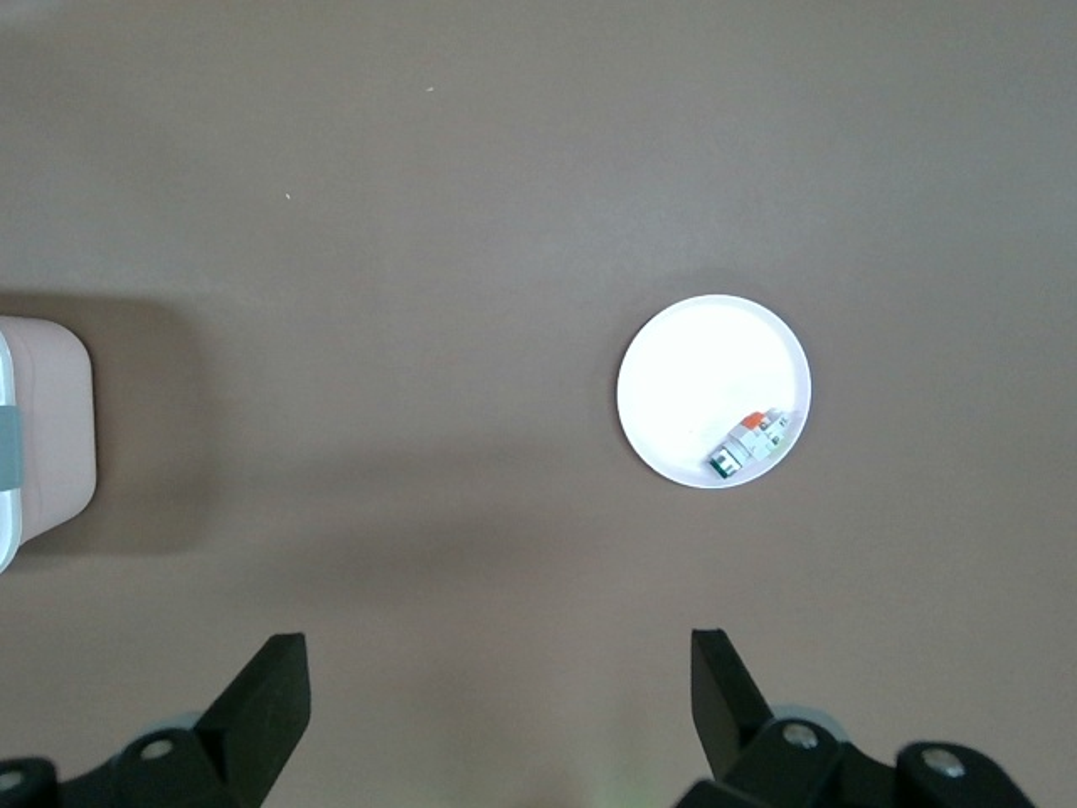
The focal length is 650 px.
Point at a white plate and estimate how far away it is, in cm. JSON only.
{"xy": [716, 361], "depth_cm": 62.6}
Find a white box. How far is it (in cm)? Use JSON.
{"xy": [46, 391], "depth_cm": 54.9}
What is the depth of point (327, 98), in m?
0.60
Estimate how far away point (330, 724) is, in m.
0.68
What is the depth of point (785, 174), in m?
0.61
